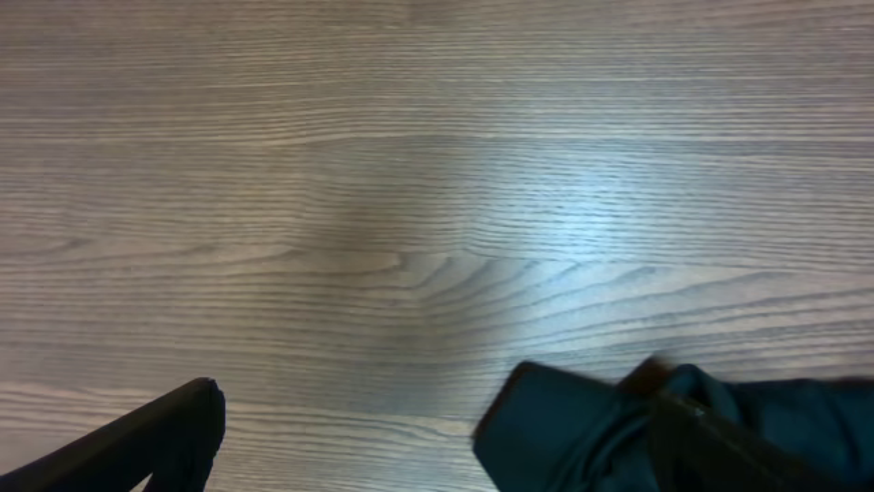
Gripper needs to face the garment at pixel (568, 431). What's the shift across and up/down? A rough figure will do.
right by 9 cm, down by 17 cm
